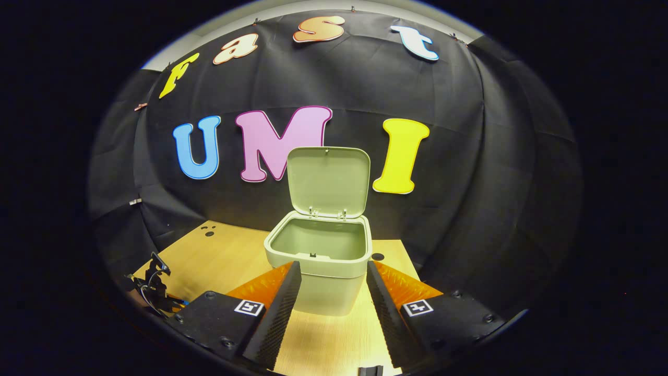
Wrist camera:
- Which has the lower depth value, the spot at pixel x=216, y=147 or the spot at pixel x=452, y=97?
- The spot at pixel x=452, y=97
- The spot at pixel x=205, y=250 is how far from the spot at pixel x=407, y=106 (cm)?
- 99.6 centimeters
- What's the z-distance of the spot at pixel x=449, y=215 from the camera (cm)?
- 59.5 centimeters
- i need the depth for the spot at pixel x=205, y=250
(in cm)
- 53.4 centimeters
- Tell me how far it is between the spot at pixel x=209, y=99 and the spot at pixel x=380, y=181. (in cm)
- 77.5 centimeters
- Can you tell how far the spot at pixel x=407, y=106 is from the camera (cm)?
- 43.5 centimeters
